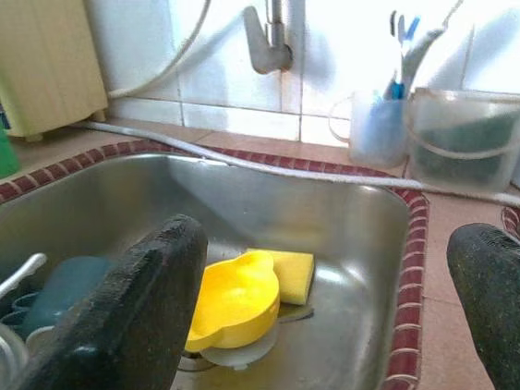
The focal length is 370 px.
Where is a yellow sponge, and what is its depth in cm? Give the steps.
Position in the image: (293, 274)
Edges: (281, 302), (286, 251)
Size in pixels = √((286 − 281)² + (302 − 251)²) = 51 px
True size ≈ 6.8 cm
Depth = focal length × true size ÷ size in pixels = 370 × 6.8 ÷ 51 = 49.3 cm
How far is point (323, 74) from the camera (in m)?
0.475
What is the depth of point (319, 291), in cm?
47.1
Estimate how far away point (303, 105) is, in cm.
50.1
